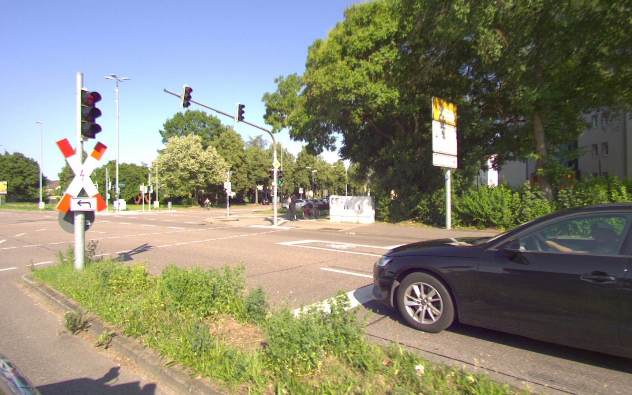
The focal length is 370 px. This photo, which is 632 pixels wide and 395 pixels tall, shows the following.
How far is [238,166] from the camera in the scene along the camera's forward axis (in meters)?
66.3

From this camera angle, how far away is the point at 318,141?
23.7 m

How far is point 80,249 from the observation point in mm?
10190

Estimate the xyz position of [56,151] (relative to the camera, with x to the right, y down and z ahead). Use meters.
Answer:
(-4.37, -0.74, 5.93)

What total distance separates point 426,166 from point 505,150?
3.57 m

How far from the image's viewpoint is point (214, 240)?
13.2 metres

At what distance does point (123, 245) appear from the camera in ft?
36.8

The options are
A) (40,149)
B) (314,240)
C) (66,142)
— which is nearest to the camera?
(66,142)

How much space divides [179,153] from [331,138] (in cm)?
4232

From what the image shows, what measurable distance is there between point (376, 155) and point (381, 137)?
1.83 metres

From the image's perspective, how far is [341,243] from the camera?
41.5ft

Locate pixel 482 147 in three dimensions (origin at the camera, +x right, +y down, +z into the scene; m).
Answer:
(7.98, -2.33, 17.97)

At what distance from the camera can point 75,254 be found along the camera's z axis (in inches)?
363

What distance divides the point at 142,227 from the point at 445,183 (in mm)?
16312

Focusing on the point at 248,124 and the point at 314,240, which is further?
the point at 248,124

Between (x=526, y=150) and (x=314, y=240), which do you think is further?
(x=526, y=150)

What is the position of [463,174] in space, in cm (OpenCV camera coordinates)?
(691, -104, 1743)

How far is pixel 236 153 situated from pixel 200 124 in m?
15.8

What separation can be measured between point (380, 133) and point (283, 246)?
11575 millimetres

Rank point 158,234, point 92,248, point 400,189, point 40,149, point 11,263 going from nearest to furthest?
point 11,263 → point 92,248 → point 158,234 → point 400,189 → point 40,149

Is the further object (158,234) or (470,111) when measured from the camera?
(470,111)

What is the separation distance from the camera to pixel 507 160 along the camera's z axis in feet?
61.2

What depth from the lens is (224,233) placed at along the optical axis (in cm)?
1656
